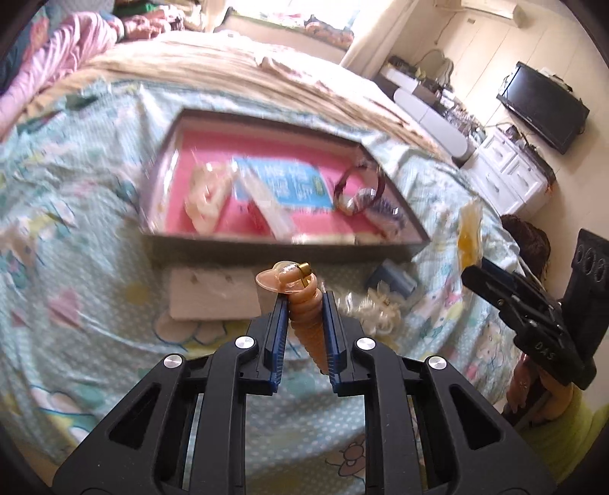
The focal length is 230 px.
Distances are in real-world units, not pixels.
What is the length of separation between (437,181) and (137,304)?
2.097 feet

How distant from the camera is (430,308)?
229 mm

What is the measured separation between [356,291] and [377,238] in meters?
0.088

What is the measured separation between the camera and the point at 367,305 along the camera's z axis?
183mm

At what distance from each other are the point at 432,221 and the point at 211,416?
0.415 meters

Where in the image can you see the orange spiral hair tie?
(306, 316)

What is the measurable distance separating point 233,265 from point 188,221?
2.41 inches

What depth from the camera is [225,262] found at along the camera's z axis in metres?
0.171

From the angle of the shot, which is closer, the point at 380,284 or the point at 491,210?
the point at 380,284

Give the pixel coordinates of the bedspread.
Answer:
(95, 343)

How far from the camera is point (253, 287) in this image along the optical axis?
0.555ft

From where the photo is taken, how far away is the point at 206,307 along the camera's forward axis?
0.146 m

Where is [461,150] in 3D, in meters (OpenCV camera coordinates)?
(1.122, -0.659, 1.300)

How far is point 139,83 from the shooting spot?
328mm

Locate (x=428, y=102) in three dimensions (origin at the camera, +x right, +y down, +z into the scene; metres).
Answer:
(1.203, -1.358, 1.735)

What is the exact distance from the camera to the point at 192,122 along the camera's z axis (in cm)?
26.4

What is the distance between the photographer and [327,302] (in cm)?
10.7

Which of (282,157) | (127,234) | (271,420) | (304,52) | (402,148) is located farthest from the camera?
(304,52)

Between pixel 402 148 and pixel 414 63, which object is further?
pixel 414 63
